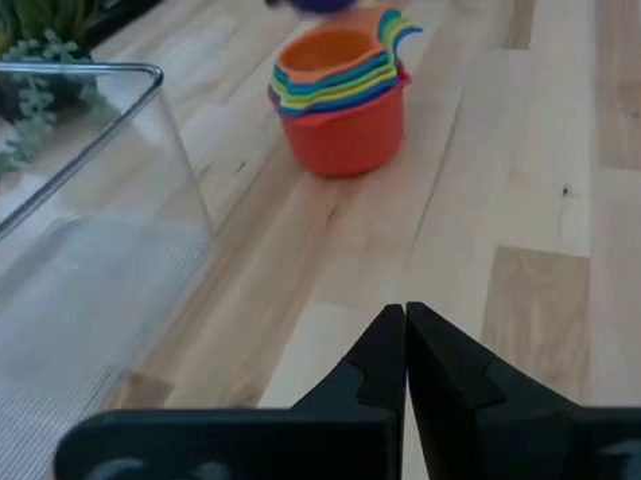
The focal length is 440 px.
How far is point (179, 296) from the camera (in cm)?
23.5
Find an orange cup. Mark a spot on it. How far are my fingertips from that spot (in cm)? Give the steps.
Where the fingertips would meet: at (402, 323), depth ≈ 11.0 cm
Orange cup: at (345, 141), depth ≈ 25.2 cm
Forward = object depth - fingertip depth = 25.2 - 11.0 = 14.2 cm
Right of the fingertips ≈ -2.0 cm
Down from the fingertips ≈ -8.0 cm
Straight-line distance = sqrt(forward^2 + right^2 + down^2) = sqrt(14.2^2 + (-2.0)^2 + (-8.0)^2) = 16.4 cm
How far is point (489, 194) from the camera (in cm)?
25.5
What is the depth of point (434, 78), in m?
0.351
